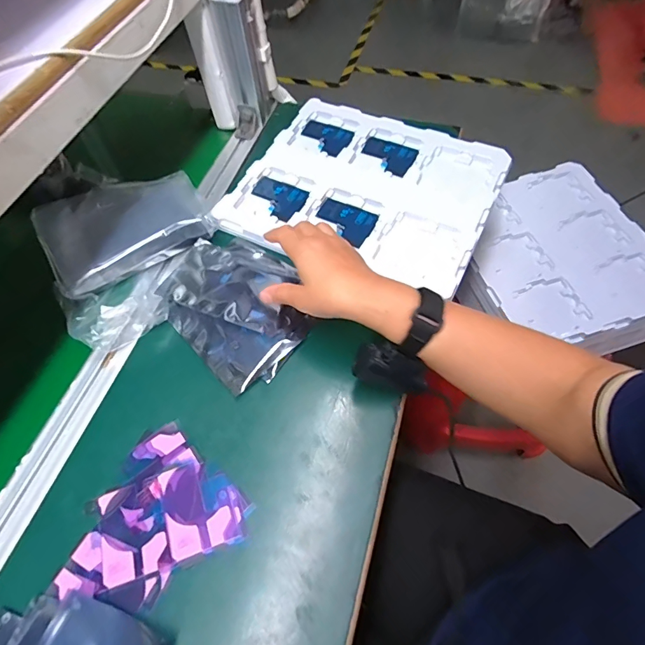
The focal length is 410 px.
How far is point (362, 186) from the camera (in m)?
0.543
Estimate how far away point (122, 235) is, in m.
0.490
